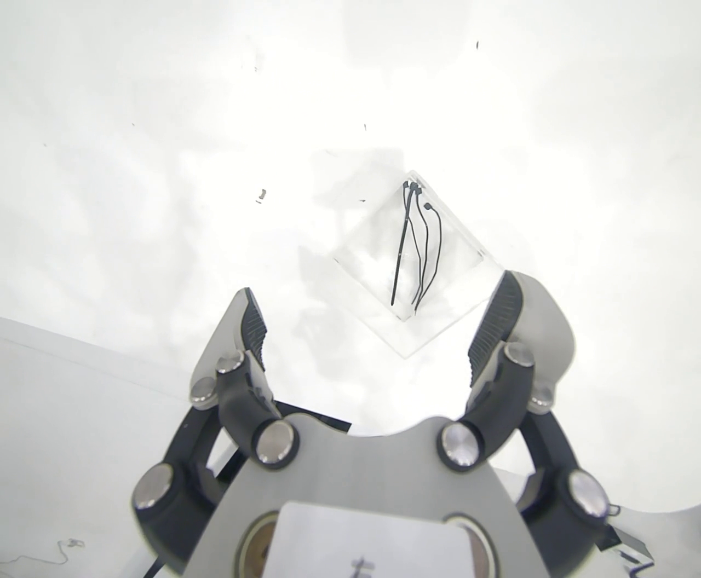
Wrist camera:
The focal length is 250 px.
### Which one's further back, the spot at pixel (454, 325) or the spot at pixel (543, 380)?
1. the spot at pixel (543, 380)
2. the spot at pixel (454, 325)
2

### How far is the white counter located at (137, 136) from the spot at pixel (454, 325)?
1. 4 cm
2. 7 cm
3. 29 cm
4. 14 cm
3

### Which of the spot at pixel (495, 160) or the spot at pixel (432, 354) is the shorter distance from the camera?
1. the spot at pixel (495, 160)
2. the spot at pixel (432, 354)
1

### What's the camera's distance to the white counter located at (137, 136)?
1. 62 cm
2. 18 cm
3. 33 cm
2

